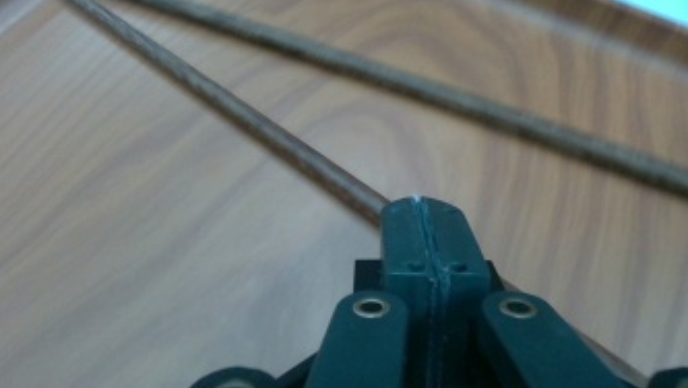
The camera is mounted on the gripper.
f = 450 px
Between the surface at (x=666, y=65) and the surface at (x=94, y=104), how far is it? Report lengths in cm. My estimate is 17.9 cm.
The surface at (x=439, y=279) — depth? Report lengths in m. The surface at (x=439, y=279) sits about 0.071 m away.
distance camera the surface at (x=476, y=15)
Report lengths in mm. Close to 152 mm.
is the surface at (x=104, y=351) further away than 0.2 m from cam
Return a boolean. False
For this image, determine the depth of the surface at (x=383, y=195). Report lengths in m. The camera is 0.121 m from the surface at (x=383, y=195).
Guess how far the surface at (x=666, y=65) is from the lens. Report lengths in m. Roughly 0.140 m.
